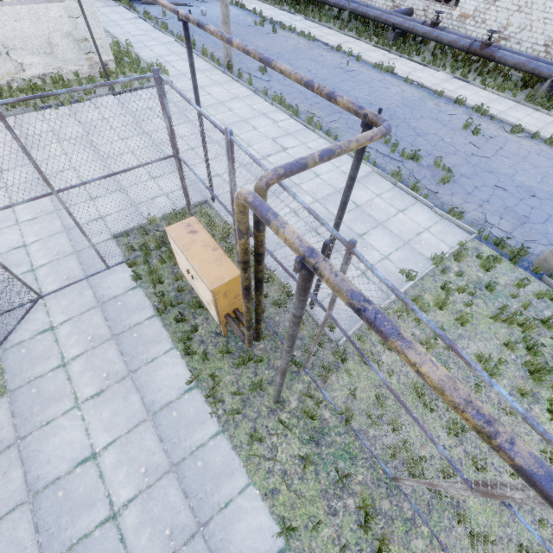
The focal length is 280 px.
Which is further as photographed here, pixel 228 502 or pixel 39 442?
pixel 39 442

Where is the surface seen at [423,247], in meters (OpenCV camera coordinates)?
(4.43, -0.87, 8.32)

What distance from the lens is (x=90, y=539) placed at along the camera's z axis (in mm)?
4250

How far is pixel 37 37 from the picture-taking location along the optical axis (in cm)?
1225

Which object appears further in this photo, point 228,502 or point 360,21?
point 360,21

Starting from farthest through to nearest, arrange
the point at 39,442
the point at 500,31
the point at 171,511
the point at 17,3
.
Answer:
1. the point at 500,31
2. the point at 17,3
3. the point at 39,442
4. the point at 171,511

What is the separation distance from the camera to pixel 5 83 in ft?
41.3

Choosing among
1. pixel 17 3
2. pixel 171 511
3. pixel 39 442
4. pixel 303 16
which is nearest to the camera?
pixel 171 511

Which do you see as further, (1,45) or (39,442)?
(1,45)

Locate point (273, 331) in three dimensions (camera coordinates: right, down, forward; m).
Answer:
(-0.07, 1.28, 6.43)

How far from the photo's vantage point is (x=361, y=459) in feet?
16.6

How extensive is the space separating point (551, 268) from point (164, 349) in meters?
10.5

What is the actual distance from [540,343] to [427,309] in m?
2.82

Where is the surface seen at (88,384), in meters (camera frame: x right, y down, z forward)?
(-3.78, 2.16, 5.55)

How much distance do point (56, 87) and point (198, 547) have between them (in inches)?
688

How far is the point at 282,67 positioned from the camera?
154 inches

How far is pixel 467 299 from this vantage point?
730 centimetres

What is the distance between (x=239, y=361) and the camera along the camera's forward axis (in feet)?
18.7

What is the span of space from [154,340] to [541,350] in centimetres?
874

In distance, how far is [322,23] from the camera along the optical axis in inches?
870

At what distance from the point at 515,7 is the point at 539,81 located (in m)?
5.78

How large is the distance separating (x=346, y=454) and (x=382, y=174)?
30.1 feet

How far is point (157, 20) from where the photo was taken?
777 inches
